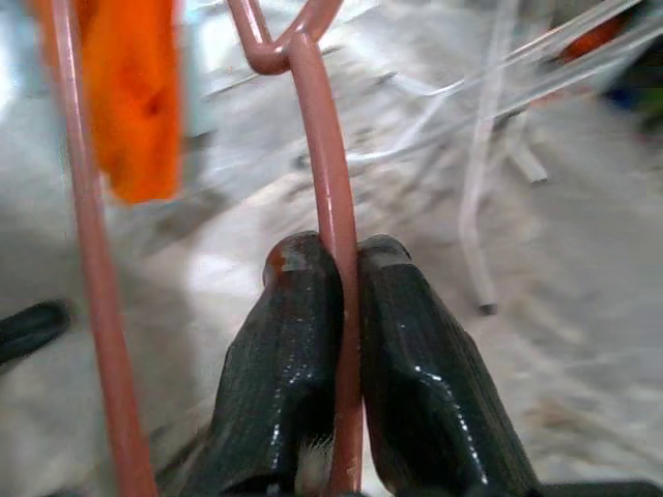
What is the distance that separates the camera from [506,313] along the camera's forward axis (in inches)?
38.34

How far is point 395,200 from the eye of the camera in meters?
1.054

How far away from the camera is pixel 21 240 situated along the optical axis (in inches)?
32.76

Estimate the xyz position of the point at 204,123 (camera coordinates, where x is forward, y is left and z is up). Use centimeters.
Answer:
(96.2, 28.8, 27.5)

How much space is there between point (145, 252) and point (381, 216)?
1.734 feet

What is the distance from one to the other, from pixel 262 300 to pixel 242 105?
1079 mm

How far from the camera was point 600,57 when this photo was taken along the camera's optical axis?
0.630 meters

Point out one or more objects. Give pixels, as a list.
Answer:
- orange cloth [136, 104]

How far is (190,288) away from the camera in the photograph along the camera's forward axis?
0.842m

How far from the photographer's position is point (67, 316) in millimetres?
793

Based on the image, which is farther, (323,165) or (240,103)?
(240,103)

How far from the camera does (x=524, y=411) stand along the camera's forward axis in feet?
2.867

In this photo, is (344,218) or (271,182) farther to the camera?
(271,182)

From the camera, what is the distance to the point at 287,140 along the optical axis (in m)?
1.049

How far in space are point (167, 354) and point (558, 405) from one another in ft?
2.678

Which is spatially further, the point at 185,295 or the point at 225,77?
the point at 225,77

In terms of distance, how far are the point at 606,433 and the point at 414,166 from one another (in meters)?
0.755

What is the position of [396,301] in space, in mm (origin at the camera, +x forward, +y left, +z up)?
(68, -10, -9)
